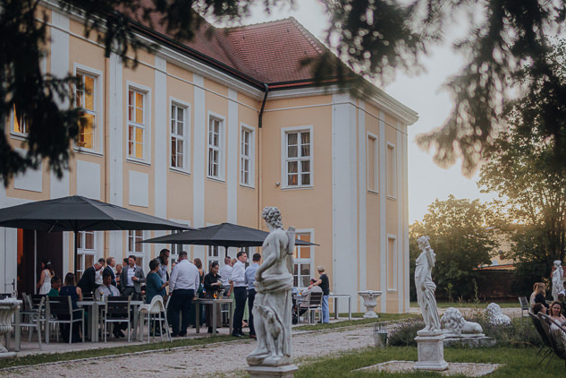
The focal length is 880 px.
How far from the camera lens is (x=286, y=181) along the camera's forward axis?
103ft

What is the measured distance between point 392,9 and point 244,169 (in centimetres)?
2648

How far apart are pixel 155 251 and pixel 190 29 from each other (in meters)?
20.9

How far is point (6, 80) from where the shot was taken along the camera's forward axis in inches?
200

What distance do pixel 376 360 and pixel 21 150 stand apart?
372 inches

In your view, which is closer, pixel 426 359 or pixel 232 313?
pixel 426 359

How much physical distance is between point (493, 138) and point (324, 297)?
20.6m

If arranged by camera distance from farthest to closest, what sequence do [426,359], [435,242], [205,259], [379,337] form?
1. [435,242]
2. [205,259]
3. [379,337]
4. [426,359]

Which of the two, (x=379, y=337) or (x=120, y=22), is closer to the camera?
(x=120, y=22)

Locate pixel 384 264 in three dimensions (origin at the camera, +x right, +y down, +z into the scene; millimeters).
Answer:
(3853, 2883, 33550)

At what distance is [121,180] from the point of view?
23.8 m

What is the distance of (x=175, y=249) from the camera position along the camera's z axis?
26674 millimetres

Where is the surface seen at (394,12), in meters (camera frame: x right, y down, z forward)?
(0.55, -0.87, 4.38)

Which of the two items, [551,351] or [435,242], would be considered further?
[435,242]

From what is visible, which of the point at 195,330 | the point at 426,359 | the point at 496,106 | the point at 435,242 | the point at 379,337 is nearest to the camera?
the point at 496,106

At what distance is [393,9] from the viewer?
14.4 ft

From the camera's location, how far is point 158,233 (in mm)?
26943

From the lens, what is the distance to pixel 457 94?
14.6 feet

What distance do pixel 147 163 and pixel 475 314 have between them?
10291 millimetres

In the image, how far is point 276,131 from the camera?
103ft

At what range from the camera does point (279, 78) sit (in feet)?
97.4

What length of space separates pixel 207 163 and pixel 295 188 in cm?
401

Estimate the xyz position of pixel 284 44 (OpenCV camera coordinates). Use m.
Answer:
(0.01, -0.75, 4.58)
